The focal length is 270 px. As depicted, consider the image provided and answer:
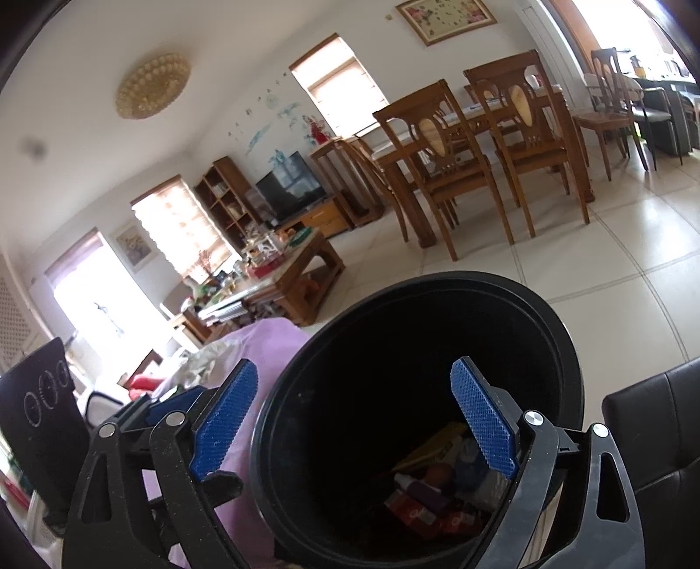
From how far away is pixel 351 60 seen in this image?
8.199ft

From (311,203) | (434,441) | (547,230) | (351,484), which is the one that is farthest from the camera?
(311,203)

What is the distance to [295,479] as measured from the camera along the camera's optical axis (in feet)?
0.704

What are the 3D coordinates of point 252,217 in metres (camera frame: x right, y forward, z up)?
(-1.567, 4.017, 1.219)

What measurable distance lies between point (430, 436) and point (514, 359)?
0.231 meters

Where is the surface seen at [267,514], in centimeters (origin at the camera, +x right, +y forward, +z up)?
(-6.2, 14.5, -16.4)

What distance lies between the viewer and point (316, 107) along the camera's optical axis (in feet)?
9.869

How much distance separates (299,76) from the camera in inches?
109.25

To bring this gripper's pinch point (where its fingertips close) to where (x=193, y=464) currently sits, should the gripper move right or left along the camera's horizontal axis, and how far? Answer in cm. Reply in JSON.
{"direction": "left", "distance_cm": 4.7}

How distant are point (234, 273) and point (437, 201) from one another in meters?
2.203

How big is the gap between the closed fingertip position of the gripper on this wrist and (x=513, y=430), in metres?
0.081

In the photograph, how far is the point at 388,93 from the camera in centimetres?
265.3

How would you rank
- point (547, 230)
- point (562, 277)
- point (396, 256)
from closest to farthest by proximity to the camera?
point (562, 277) < point (547, 230) < point (396, 256)

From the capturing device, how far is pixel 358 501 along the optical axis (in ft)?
0.938

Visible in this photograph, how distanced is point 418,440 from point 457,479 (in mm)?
107

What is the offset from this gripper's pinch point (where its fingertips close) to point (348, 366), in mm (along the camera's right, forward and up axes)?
(-4, 194, -51)

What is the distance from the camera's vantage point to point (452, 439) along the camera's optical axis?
34.2cm

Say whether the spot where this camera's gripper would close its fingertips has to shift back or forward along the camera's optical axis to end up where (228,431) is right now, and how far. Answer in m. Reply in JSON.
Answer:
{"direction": "back", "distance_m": 0.048}

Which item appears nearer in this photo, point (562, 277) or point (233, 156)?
point (562, 277)

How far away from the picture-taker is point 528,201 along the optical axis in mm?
1662

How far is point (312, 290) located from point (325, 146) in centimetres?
182.9

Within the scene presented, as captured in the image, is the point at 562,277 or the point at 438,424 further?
the point at 562,277

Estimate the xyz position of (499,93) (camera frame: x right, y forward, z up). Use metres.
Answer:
(0.754, 0.937, 1.015)

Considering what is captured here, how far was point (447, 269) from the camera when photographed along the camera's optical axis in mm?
1644

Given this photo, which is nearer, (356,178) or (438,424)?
(438,424)

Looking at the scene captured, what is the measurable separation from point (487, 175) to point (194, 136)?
4705 mm

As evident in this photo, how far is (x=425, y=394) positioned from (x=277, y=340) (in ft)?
0.825
